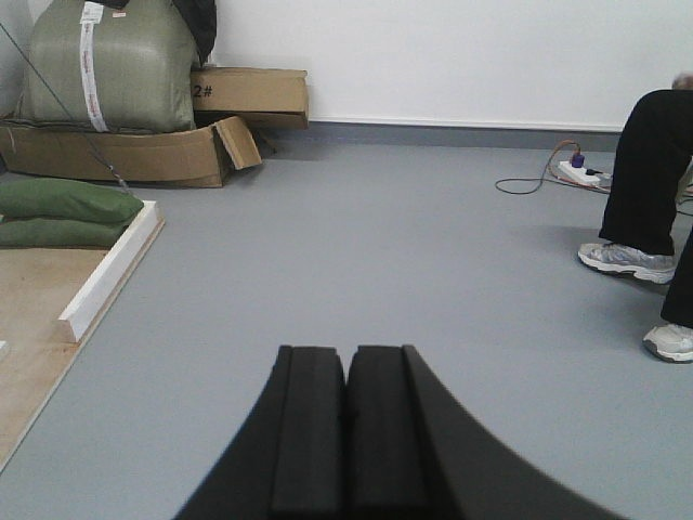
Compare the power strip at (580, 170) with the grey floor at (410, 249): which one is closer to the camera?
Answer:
the grey floor
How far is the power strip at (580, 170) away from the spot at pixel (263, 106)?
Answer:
1.44 m
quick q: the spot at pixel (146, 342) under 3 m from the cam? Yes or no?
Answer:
yes
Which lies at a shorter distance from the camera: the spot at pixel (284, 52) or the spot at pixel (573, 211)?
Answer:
the spot at pixel (573, 211)
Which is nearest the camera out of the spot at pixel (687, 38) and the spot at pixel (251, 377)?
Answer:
the spot at pixel (251, 377)
